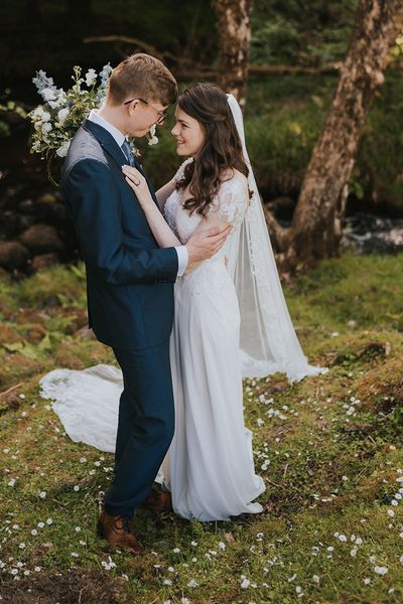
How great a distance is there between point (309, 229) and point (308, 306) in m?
1.16

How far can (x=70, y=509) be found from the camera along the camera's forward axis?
13.8 ft

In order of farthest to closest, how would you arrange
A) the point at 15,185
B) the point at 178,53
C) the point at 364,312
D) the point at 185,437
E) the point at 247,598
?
the point at 178,53 > the point at 15,185 > the point at 364,312 > the point at 185,437 > the point at 247,598

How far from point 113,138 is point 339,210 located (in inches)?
210

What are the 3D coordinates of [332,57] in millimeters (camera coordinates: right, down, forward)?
(2311, -4294, 12562)

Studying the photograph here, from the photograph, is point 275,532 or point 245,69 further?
point 245,69

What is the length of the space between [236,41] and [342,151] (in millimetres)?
1680

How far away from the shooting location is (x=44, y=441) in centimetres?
494

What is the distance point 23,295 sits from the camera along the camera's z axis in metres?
8.62

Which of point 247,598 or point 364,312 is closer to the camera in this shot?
point 247,598

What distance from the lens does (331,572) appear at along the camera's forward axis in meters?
3.45

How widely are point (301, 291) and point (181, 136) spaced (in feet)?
14.8

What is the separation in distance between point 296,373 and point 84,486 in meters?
1.86

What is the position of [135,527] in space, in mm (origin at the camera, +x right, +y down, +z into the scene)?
(-381, 1307, 4129)

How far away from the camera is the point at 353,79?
787 cm

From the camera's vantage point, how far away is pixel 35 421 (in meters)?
5.18

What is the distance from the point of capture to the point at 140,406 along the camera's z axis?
3633mm

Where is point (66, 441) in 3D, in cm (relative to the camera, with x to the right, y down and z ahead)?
(-93, 97, 496)

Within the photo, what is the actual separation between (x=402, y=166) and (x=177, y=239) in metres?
7.50

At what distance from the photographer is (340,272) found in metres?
8.24

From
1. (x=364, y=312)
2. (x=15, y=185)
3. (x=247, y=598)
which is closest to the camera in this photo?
(x=247, y=598)

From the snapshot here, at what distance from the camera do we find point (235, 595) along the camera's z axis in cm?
348

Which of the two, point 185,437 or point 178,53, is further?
point 178,53
